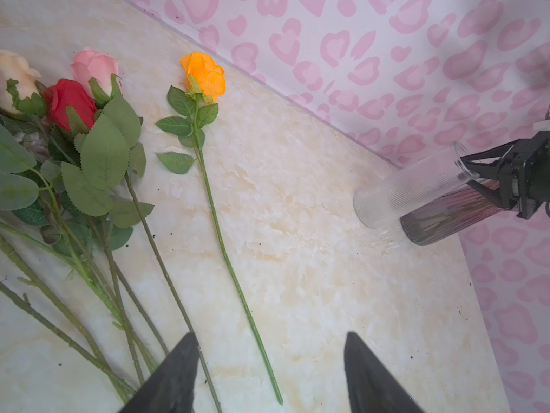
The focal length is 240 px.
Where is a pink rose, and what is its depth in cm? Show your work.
Position in the image: (94, 65)
Edge pixels: (85, 90), (102, 53)
Span in pixels = √((102 - 85)² + (90 - 53)²) = 41 px
Actual span ≈ 4.7 cm
Distance from the camera = focal length · actual span / span in pixels = 240 · 4.7 / 41 = 27.5 cm
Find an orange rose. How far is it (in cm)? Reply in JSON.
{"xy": [202, 69], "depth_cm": 37.1}
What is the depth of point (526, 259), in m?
0.627
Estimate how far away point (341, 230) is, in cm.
46.7
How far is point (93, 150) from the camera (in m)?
0.234
